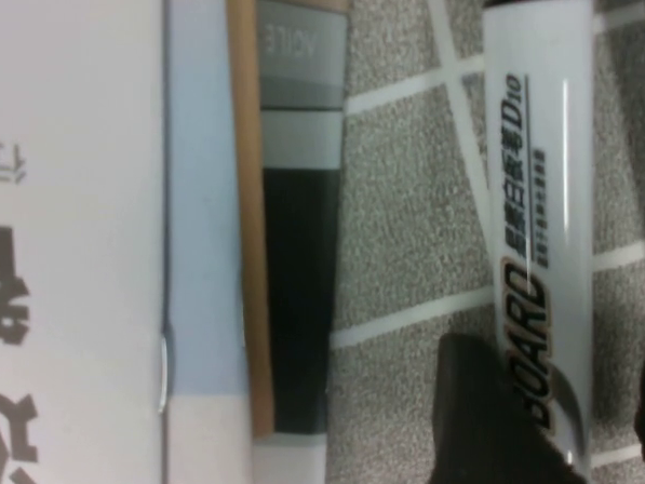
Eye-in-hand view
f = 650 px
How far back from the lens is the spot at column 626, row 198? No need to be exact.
about 0.11 m

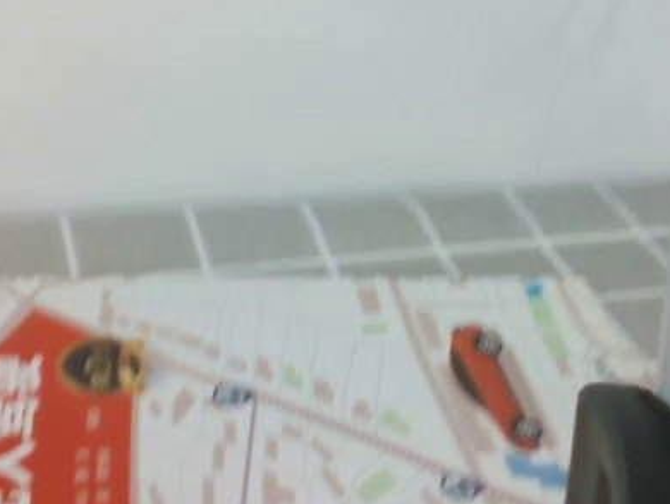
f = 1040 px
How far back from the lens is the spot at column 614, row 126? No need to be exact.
about 0.49 m

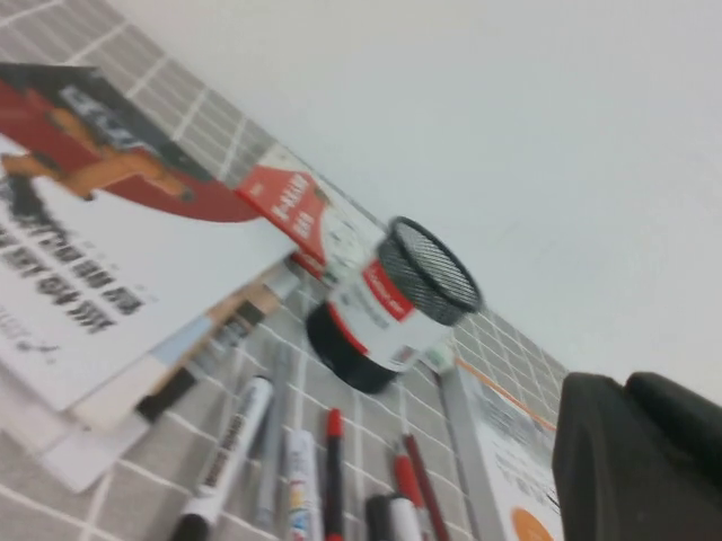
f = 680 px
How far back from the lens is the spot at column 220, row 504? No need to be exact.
about 0.30 m

